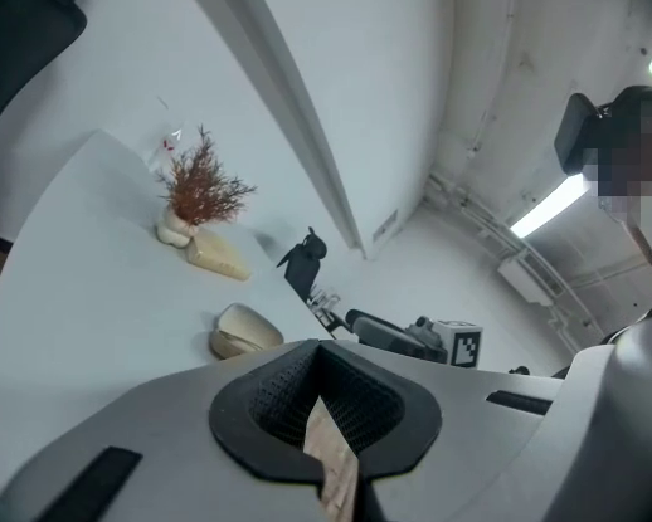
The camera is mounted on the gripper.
How far back from the lens is the spot at (x=283, y=233)? (in m)
1.52 meters
How far back from the lens is the spot at (x=443, y=264)? (in m)
2.94 meters
How far back from the lens is the spot at (x=466, y=113)? (in m)
1.39 meters
How far back from the lens is the spot at (x=295, y=174)? (in m)
1.17 meters
How far back from the lens is the spot at (x=427, y=115)? (in m)
1.40 meters
How far back from the lens is the spot at (x=228, y=350)? (in m)
0.28 meters
Find the distance between the spot at (x=380, y=220) and the camera. (in m)
2.41 meters
